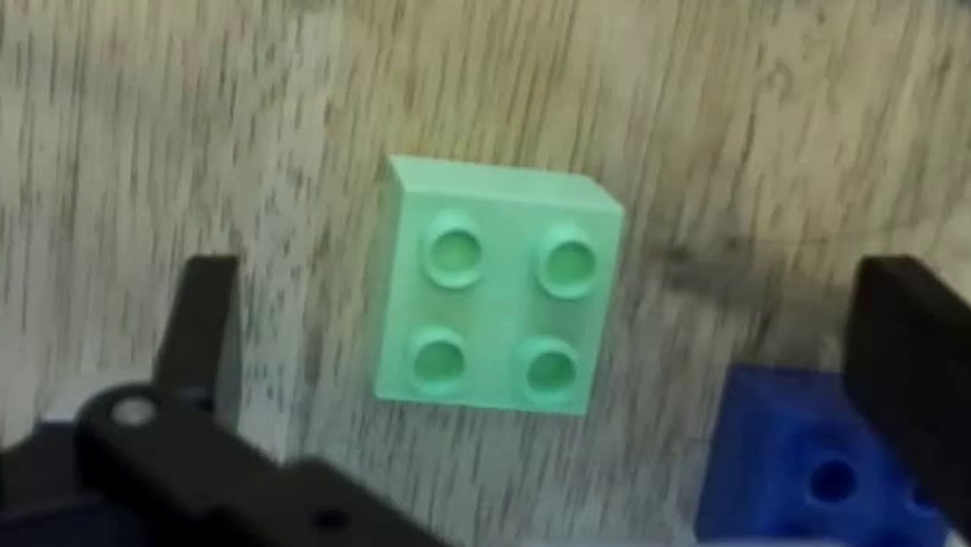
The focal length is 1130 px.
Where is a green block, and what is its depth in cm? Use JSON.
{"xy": [504, 238], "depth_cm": 15.6}
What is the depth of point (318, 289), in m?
0.177
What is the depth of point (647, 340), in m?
0.184
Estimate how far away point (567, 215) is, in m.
0.156
